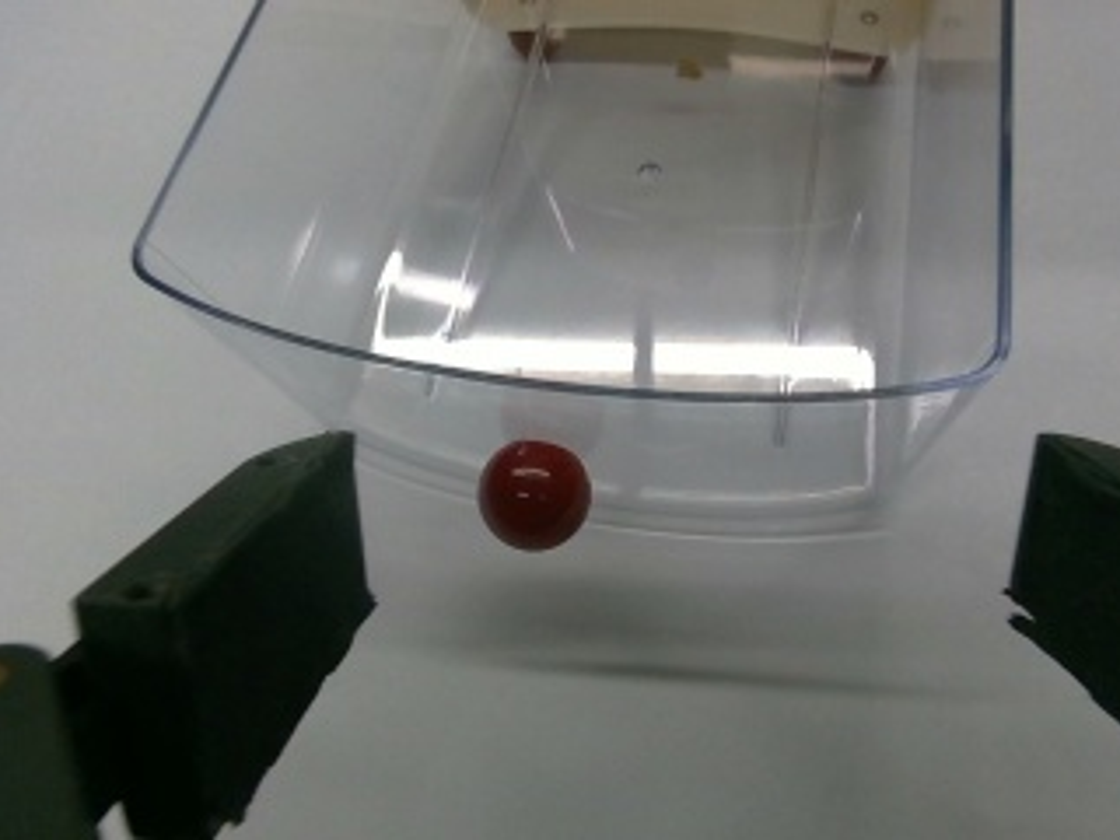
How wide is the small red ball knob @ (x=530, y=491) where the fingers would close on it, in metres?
0.017

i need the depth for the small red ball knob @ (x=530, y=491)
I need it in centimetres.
11.2

